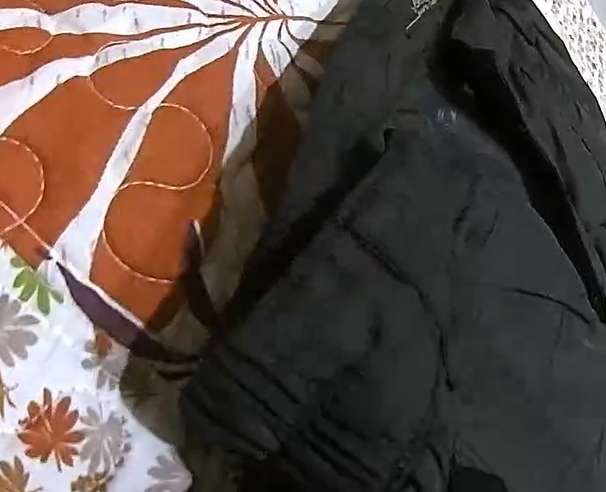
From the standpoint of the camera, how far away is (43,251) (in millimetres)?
90

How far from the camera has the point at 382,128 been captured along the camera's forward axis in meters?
0.147

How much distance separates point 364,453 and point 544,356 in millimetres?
118

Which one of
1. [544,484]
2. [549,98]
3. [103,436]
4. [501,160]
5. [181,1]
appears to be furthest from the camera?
[549,98]

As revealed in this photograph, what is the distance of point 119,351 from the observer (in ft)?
0.311

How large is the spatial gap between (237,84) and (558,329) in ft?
0.507

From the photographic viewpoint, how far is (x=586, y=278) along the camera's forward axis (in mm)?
219

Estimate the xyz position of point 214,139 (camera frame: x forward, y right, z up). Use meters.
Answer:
(0.123, -0.022, 0.027)

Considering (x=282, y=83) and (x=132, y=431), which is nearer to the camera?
(x=132, y=431)

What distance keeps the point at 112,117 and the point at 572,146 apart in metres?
0.223

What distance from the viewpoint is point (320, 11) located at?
16.6 cm

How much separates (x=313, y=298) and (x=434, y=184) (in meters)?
0.049

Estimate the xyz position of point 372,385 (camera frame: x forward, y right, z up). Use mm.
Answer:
(96, 13, -27)

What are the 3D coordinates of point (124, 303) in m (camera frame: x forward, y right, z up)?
(0.098, -0.037, -0.011)

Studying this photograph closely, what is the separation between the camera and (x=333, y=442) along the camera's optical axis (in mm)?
90

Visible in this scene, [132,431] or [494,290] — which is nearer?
[132,431]

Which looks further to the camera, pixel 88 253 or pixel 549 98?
pixel 549 98

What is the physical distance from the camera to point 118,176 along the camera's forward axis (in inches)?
4.11

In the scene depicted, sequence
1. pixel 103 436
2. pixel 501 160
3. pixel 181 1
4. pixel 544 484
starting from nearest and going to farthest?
pixel 103 436 → pixel 181 1 → pixel 544 484 → pixel 501 160

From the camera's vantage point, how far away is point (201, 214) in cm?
11.5

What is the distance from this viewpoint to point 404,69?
0.555 feet

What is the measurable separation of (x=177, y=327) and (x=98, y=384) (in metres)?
0.022

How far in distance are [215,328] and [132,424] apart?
0.029 meters
